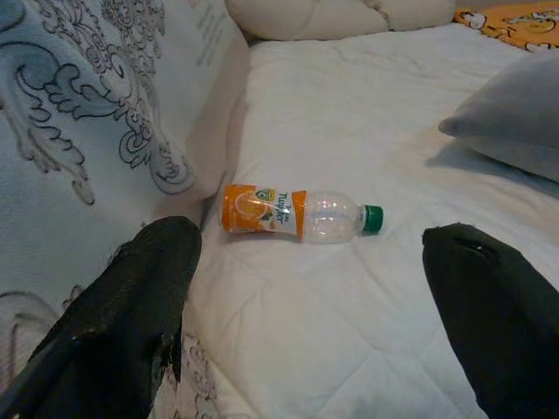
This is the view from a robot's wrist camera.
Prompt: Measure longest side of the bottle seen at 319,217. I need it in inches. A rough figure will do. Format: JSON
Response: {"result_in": 7}

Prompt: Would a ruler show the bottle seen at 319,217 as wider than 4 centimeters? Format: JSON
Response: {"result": true}

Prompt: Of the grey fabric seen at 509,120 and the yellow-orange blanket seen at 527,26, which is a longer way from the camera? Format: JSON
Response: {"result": "yellow-orange blanket"}

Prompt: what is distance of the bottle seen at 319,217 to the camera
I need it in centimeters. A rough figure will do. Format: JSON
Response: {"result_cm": 39}

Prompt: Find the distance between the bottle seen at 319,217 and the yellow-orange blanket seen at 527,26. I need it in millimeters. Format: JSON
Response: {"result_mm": 1059}

